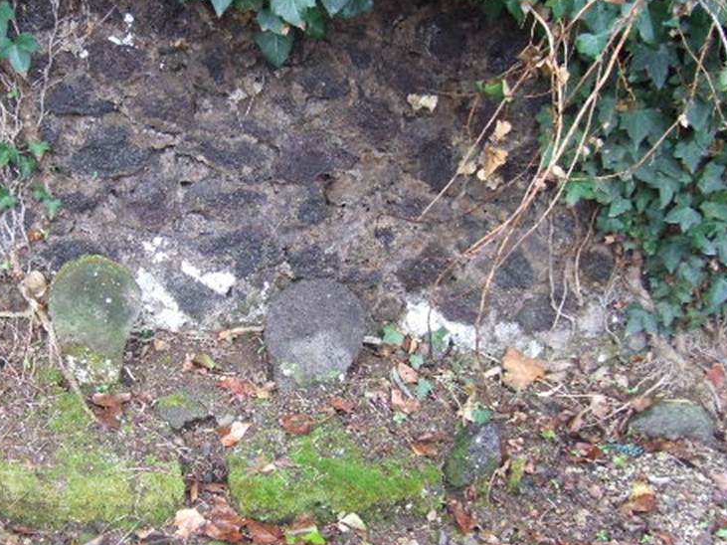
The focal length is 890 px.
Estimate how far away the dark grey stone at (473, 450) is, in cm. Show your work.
Opposite edges: (491, 419), (458, 490)
Actual size ≈ 28.1 cm
Apparent size = √((491 - 458)² + (490 - 419)²) = 78 px
Distance from the camera = focal length × actual size / apparent size = 890 × 28.1 / 78 = 320.6 cm
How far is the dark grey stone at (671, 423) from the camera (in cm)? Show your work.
Opposite edges: (630, 421), (715, 427)
Actual size ≈ 33.2 cm
Apparent size = √((715 - 630)² + (427 - 421)²) = 85 px
Distance from the camera = focal length × actual size / apparent size = 890 × 33.2 / 85 = 347.6 cm
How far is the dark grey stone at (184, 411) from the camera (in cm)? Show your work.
Opposite edges: (160, 417), (207, 399)
Actual size ≈ 18.7 cm
Apparent size = √((207 - 160)² + (417 - 399)²) = 50 px
Distance from the camera = focal length × actual size / apparent size = 890 × 18.7 / 50 = 332.9 cm
